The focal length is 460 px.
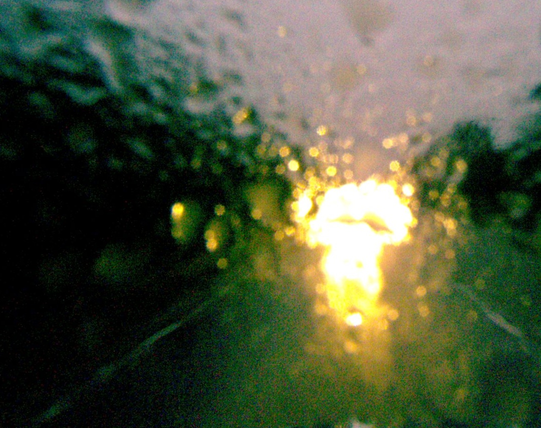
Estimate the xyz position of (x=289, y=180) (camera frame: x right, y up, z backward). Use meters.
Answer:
(1.91, 3.31, -45.04)

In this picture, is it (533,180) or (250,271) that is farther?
(533,180)

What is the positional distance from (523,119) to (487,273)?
72.8ft

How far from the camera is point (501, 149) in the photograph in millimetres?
35665

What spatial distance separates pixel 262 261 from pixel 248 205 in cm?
1931

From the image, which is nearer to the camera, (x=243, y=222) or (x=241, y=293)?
(x=241, y=293)

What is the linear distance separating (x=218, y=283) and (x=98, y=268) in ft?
18.5

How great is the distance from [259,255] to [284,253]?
69cm

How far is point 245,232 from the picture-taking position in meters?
28.0

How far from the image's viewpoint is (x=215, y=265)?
37.4 ft

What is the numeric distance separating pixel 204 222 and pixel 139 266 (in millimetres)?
7363

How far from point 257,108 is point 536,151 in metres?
60.5

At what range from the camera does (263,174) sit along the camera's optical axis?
37.6m

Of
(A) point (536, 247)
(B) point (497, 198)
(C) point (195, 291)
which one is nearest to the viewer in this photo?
(C) point (195, 291)

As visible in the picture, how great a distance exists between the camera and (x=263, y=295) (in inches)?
307

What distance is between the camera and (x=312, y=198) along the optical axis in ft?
186

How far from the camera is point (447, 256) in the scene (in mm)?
10924

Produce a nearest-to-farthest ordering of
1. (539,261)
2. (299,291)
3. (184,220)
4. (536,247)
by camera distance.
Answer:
(299,291) → (539,261) → (536,247) → (184,220)

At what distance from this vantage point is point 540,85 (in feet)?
79.3

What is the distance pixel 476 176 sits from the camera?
134 ft

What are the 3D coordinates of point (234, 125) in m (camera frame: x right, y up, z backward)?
(-4.79, 12.64, -67.04)

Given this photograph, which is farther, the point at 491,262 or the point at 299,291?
the point at 491,262

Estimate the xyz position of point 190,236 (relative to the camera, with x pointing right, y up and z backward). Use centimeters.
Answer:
(-347, -99, -2174)
